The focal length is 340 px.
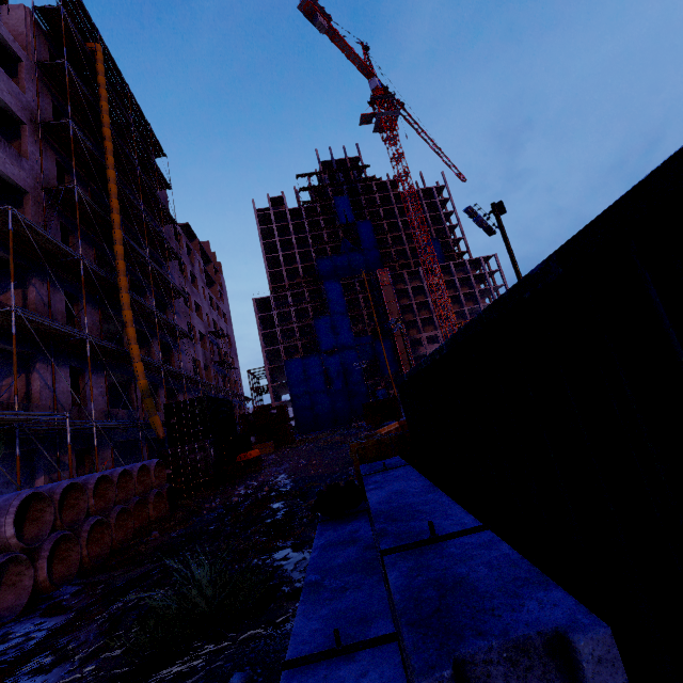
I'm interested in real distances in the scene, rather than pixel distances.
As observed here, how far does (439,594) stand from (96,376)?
72.7 ft

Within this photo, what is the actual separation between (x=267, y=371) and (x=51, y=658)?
69744 millimetres

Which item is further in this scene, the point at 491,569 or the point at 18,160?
the point at 18,160

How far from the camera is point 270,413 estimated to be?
43.8 m

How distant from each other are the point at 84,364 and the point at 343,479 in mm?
14979

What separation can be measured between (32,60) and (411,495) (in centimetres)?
2908

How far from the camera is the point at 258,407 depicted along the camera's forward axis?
71.9 m

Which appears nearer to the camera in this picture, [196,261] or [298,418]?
[196,261]

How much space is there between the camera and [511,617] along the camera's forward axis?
44.0 inches

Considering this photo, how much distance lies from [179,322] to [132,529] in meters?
27.1

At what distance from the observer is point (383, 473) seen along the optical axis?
3949 mm

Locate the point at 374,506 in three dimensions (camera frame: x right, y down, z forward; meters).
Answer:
(0.26, 1.32, 2.73)

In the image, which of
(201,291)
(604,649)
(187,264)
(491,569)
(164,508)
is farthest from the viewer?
(201,291)

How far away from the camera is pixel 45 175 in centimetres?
1783

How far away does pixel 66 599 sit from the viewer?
700 cm

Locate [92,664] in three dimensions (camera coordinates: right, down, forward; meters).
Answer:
(-3.30, 4.27, 4.52)

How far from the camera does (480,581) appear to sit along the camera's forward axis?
4.47ft

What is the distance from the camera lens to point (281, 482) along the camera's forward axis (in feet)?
49.2

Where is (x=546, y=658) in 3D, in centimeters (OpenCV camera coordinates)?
(61, 95, 102)

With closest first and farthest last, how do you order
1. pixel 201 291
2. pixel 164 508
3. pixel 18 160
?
pixel 164 508 → pixel 18 160 → pixel 201 291

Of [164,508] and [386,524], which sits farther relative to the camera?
[164,508]

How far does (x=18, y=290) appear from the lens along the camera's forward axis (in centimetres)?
1570

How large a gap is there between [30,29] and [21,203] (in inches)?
444
